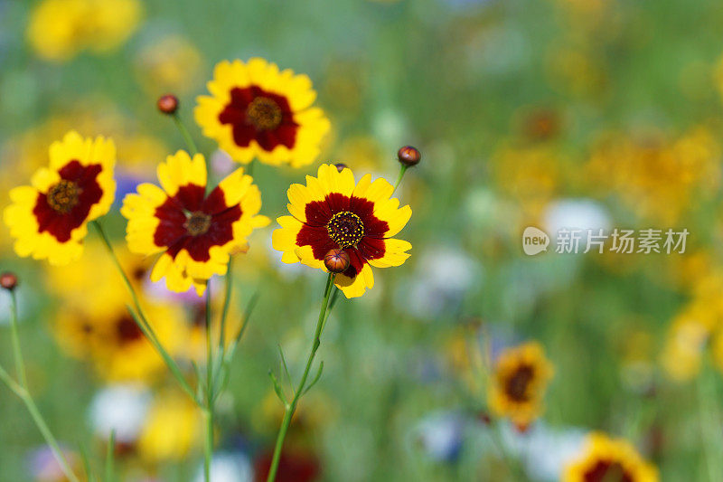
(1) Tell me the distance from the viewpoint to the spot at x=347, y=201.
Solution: 0.237 meters
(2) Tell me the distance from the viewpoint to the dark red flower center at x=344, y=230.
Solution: 0.237 meters
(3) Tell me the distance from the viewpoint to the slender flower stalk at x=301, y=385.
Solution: 0.224 meters
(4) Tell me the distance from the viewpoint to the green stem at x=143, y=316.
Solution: 0.243 meters
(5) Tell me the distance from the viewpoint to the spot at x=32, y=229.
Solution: 0.254 meters
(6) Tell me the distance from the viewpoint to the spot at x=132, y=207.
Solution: 0.243 meters
